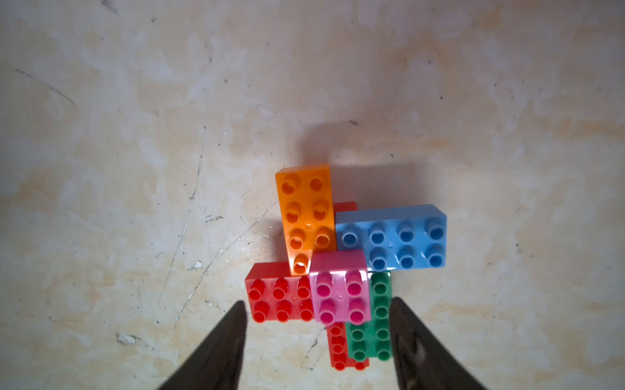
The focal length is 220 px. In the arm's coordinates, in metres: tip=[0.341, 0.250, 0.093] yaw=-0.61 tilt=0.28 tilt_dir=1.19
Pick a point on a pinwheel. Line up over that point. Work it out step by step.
Pinwheel: at (339, 290)
Going straight down, the gripper lands at: (318, 286)
Error right in the image ≈ 0.011 m
Error up in the image ≈ -0.004 m
Image right, in the arm's axes = (cos(yaw), sin(yaw)) = (cos(-0.61), sin(-0.61)) = (0.820, -0.573)
Image up, in the arm's axes = (-sin(yaw), cos(yaw)) = (0.573, 0.820)
Move = error right · image right + error up · image up = 0.011 · (0.820, -0.573) + (-0.004) · (0.573, 0.820) = (0.007, -0.010) m
Goal = tip + move = (0.341, 0.250) + (0.007, -0.010) = (0.348, 0.240) m
Distance to move = √(0.007² + (-0.010)²) = 0.012 m
Lined up before moving (within 0.02 m)? 0.012 < 0.02, so yes
